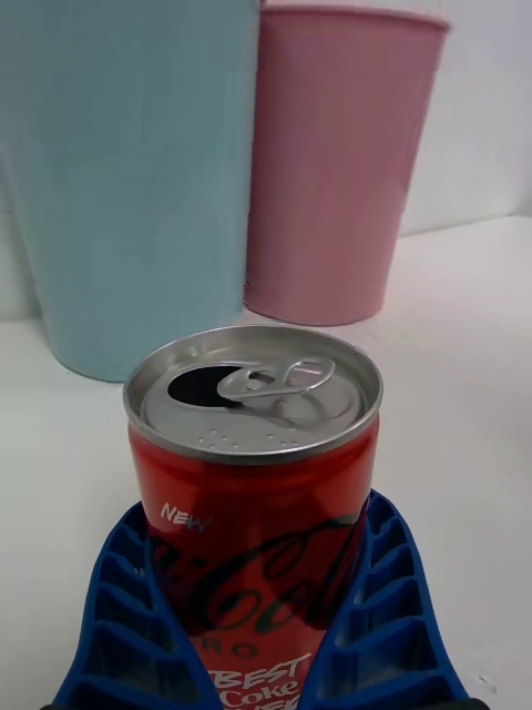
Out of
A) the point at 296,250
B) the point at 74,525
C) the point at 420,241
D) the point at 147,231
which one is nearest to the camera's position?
the point at 74,525

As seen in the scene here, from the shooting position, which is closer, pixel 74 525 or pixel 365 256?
pixel 74 525

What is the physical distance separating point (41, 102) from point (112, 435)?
0.578 ft

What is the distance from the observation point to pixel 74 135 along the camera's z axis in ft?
0.700

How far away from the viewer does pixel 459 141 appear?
0.588 metres

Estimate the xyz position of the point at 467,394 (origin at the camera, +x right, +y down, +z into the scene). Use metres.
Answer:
(0.143, 0.026, 0.307)

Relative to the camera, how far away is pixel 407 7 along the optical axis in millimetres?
447

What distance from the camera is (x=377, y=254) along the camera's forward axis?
36.1cm

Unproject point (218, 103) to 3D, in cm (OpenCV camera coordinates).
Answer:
(-2.4, -13.4, 22.8)

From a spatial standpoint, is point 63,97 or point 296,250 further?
point 296,250

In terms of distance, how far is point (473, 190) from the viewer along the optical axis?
661 millimetres

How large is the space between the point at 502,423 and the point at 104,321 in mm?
263

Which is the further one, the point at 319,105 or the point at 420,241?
the point at 420,241

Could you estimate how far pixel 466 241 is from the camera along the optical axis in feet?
2.026

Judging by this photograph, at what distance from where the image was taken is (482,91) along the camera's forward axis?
1.874 ft

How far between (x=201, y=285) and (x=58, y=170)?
3.92 inches

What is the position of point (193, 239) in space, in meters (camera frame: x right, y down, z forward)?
(-0.042, -0.070, 0.258)

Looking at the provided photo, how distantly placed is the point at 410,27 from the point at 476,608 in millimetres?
322

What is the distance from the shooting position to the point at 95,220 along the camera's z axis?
237 millimetres

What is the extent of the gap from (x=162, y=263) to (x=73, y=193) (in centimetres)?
5.8

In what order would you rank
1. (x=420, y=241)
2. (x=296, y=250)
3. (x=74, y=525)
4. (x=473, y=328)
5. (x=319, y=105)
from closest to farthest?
(x=74, y=525), (x=319, y=105), (x=296, y=250), (x=473, y=328), (x=420, y=241)

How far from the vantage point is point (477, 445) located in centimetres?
26.3

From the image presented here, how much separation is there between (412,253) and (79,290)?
43.5 cm
